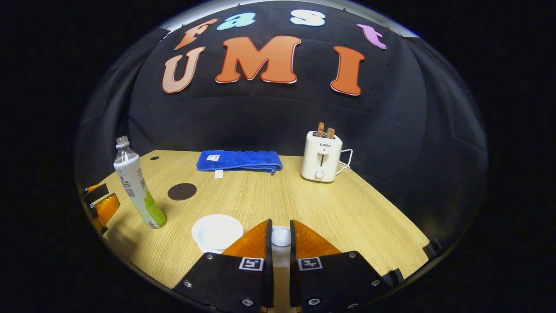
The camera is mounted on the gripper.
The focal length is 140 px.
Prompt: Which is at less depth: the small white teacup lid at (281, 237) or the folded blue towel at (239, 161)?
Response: the small white teacup lid

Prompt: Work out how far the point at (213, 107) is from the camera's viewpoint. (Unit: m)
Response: 0.587 m

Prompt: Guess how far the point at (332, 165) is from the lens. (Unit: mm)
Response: 463 mm

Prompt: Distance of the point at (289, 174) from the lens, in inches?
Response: 21.5 in

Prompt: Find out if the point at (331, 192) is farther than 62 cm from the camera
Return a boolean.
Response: false

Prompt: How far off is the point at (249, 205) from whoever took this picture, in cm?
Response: 33.5 cm

